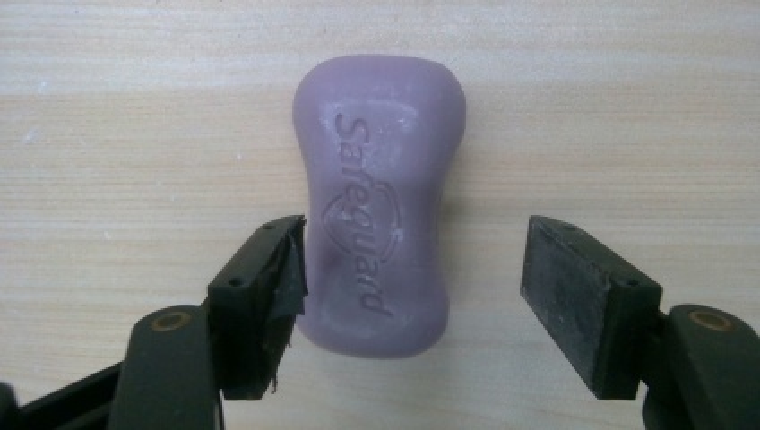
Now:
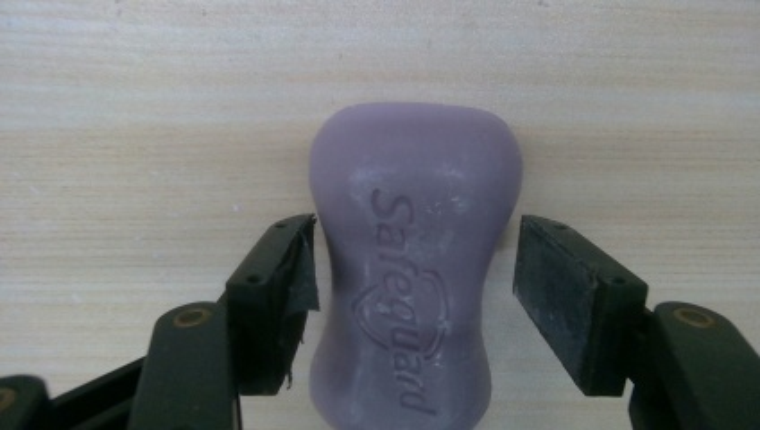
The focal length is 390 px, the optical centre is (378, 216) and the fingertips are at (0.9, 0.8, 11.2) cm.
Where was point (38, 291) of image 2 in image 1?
[79, 228]
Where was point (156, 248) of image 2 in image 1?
[174, 191]
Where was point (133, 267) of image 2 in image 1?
[155, 208]
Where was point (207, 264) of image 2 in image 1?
[214, 205]
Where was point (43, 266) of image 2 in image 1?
[84, 207]
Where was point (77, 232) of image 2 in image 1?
[113, 178]
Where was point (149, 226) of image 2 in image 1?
[170, 173]
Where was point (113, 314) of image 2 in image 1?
[136, 250]
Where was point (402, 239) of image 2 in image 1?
[360, 155]
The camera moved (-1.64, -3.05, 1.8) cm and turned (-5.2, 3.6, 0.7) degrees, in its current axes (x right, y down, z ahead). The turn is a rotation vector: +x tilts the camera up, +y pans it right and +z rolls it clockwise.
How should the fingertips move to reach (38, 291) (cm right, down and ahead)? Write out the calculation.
Same point in image 1: (79, 228)
Lens distortion: small
Corrected for the turn = (79, 228) rotated by (5.2, -3.6, -0.7) degrees = (38, 196)
Shift in y = 196 - 291 = -95 px
Pixels from centre = 196 - 216 = -20 px
Depth = (focal length * move down - pixels from centre * move ahead) / shift = (390 * (-3.05) - (-20) * 1.8) / (-95) = (-1189.5 - (-36)) / (-95) = -1153.5 / (-95) = 12.1 cm
Right of the camera ≈ -10.7 cm
Down from the camera ≈ 2.3 cm
Offset = (right, down, depth) - fingertips = (-10.7, 2.3, 12.1) - (0.9, 0.8, 11.2) = (-11.6, 1.5, 0.9) cm
Between the fingers? no
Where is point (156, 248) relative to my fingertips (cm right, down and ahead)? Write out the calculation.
Same point in image 1: (174, 191)
Lens distortion: small
Corrected for the turn = (174, 191) rotated by (5.2, -3.6, -0.7) degrees = (139, 156)
Shift in y = 156 - 248 = -92 px
Pixels from centre = 156 - 216 = -60 px
Depth = (focal length * move down - pixels from centre * move ahead) / shift = (390 * (-3.05) - (-60) * 1.8) / (-92) = (-1189.5 - (-108)) / (-92) = -1081.5 / (-92) = 11.8 cm
Right of the camera = (x - centre x) * depth / focal length = (156 - 378) * 11.8 / 390 = -6.7 cm
Down from the camera = (y - centre y) * depth / focal length = (248 - 216) * 11.8 / 390 = 1.0 cm
Offset = (right, down, depth) - fingertips = (-6.7, 1.0, 11.8) - (0.9, 0.8, 11.2) = (-7.6, 0.2, 0.6) cm
Between the fingers? no
